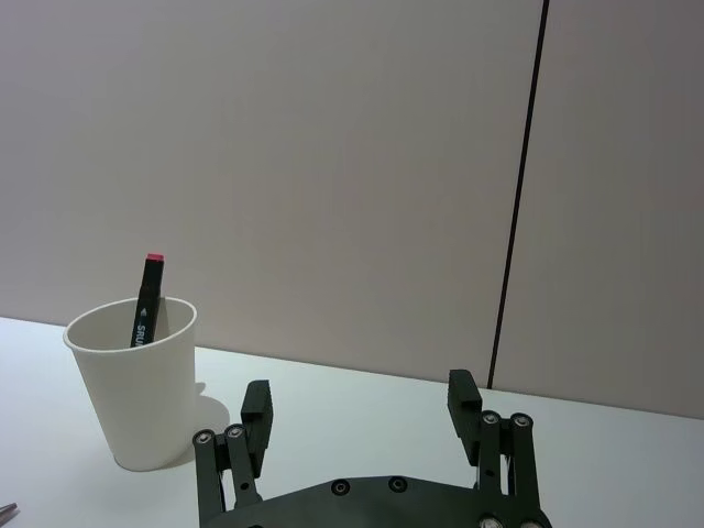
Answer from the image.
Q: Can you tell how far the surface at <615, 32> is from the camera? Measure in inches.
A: 11.9 inches
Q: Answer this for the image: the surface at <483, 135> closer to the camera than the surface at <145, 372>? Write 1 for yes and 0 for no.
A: 0
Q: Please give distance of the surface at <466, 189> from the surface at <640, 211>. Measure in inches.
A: 5.4 inches
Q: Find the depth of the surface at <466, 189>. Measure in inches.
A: 14.5 inches
